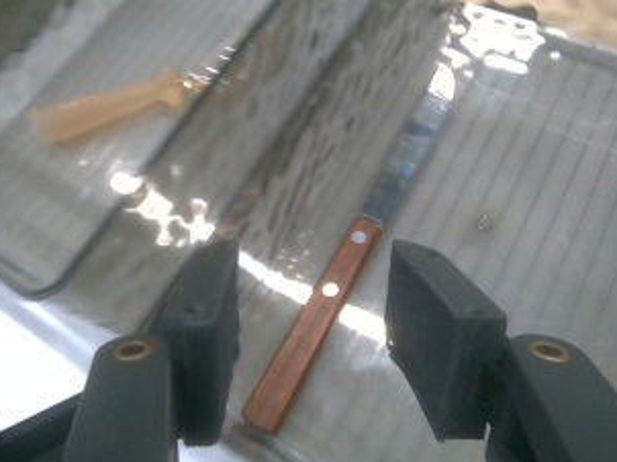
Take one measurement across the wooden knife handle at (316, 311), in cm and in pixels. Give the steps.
Physical span ≈ 10.1 cm
Opposite edges: (257, 425), (365, 218)
Span in pixels = √((365 − 257)² + (425 − 218)²) = 233 px
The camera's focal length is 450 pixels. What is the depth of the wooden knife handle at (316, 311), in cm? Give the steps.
Depth = focal length × physical span / span in pixels = 450 × 10.1 / 233 = 19.5 cm
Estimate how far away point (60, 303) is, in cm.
13.8
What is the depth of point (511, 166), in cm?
21.4
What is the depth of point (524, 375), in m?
0.061
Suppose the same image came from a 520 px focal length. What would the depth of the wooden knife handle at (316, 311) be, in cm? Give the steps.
Depth = focal length × physical span / span in pixels = 520 × 10.1 / 233 = 22.5 cm
